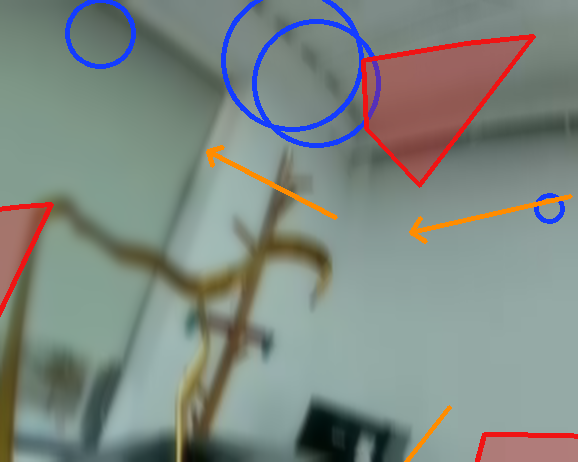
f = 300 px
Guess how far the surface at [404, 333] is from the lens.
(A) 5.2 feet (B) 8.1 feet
A

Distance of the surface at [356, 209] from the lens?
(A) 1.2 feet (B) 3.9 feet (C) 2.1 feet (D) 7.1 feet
D

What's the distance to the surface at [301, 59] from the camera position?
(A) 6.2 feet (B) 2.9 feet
A

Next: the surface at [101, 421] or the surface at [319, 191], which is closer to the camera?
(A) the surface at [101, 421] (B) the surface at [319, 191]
A

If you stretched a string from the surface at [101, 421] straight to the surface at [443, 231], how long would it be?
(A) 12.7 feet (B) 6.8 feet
B

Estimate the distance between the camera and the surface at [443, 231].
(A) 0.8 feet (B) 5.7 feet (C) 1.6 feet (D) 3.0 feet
B

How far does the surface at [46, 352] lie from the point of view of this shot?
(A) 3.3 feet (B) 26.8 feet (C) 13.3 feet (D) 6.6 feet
A

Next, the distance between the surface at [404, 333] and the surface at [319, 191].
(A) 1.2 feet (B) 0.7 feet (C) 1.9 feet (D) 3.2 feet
D

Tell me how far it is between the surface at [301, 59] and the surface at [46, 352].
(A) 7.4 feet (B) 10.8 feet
A

